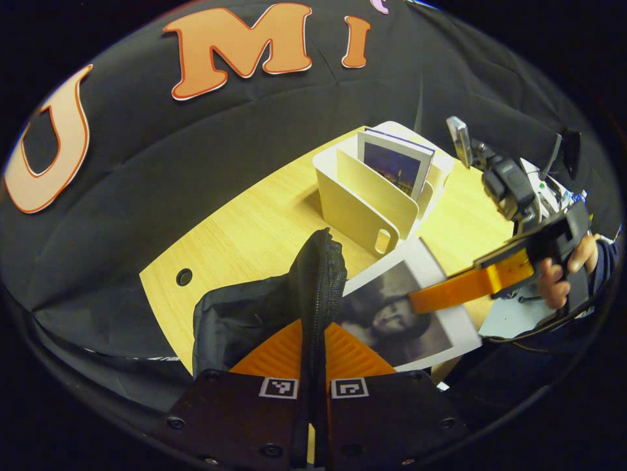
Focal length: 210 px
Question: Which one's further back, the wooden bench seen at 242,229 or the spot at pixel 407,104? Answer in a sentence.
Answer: For the wooden bench seen at 242,229 versus the spot at pixel 407,104, the deeper object is the spot at pixel 407,104.

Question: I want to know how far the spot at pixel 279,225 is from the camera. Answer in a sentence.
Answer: From the look of it, the spot at pixel 279,225 is 21.8 inches from the camera.

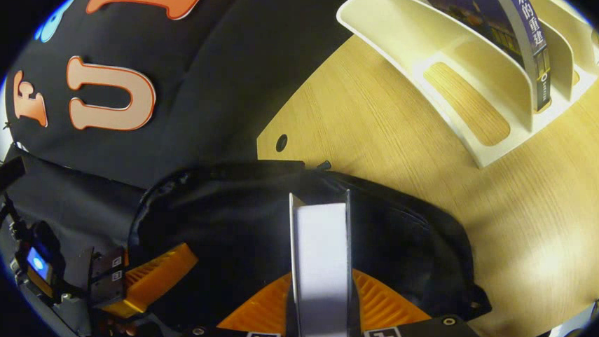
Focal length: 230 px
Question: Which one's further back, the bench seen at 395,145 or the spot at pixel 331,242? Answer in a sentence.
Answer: For the bench seen at 395,145 versus the spot at pixel 331,242, the deeper object is the bench seen at 395,145.

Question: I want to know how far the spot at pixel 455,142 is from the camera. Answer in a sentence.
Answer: From the look of it, the spot at pixel 455,142 is 10.0 inches from the camera.

